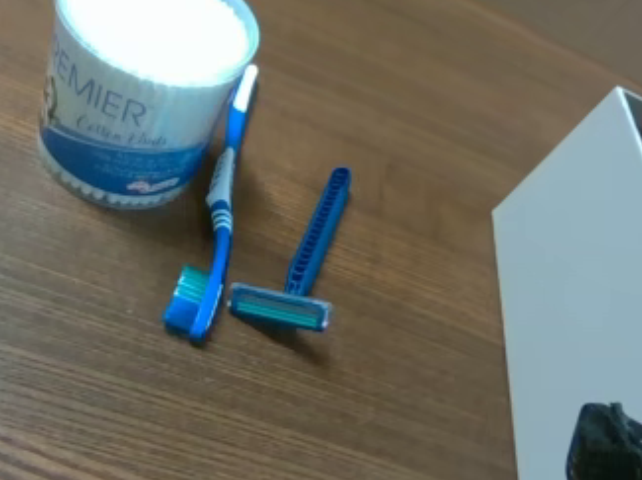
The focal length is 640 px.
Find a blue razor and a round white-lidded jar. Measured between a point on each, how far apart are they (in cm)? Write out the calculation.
Blue razor: pixel (285, 309), depth ≈ 26.8 cm
Round white-lidded jar: pixel (157, 32), depth ≈ 24.7 cm
Offset across the image ≈ 12.1 cm
Depth offset = 26.8 - 24.7 = 2.1 cm
Total distance = sqrt(offset across the image^2 + depth offset^2) = sqrt(12.1^2 + 2.1^2) = 12.3 cm
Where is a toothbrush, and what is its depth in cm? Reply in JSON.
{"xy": [196, 295], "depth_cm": 25.9}
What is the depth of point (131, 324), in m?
0.248
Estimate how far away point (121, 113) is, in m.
0.243
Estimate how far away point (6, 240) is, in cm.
25.1
